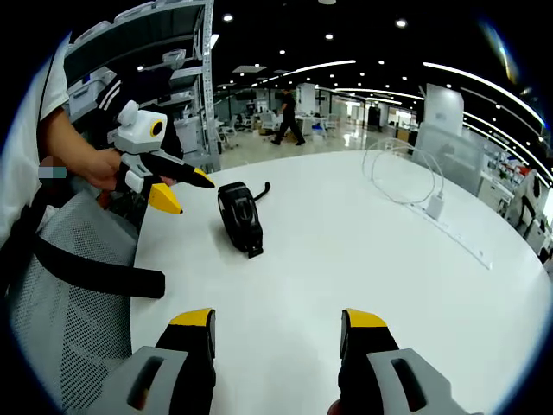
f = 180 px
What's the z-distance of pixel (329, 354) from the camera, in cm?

13.9

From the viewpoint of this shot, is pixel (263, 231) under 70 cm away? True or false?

True

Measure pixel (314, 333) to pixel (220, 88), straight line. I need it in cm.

639.1

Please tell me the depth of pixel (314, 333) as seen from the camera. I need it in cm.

16.1

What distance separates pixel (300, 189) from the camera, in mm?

425

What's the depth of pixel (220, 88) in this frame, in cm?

449.9

